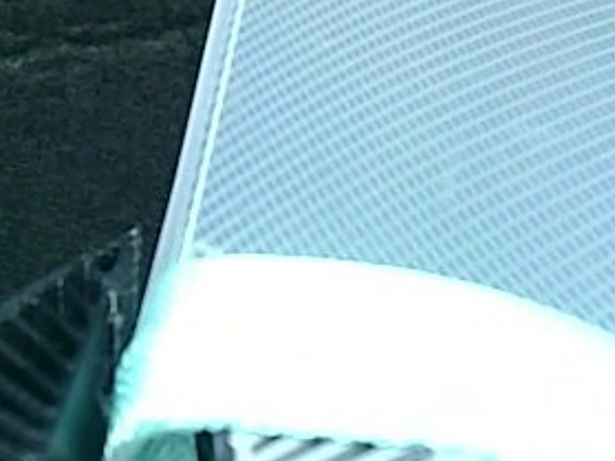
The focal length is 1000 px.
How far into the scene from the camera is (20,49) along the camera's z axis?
0.226 metres

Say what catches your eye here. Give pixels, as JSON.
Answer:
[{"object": "pouch", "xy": [527, 34]}]

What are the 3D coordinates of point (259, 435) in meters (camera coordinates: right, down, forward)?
(-0.005, 0.019, 0.098)

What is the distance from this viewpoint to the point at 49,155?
23.5 centimetres

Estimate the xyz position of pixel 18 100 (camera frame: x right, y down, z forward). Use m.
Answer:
(-0.068, -0.030, 0.230)

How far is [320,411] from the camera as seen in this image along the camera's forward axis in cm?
9.9

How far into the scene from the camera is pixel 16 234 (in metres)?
0.240

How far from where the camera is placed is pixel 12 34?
0.738 ft

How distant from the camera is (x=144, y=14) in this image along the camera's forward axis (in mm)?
226

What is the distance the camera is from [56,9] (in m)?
0.224

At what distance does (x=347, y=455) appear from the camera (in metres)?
0.095
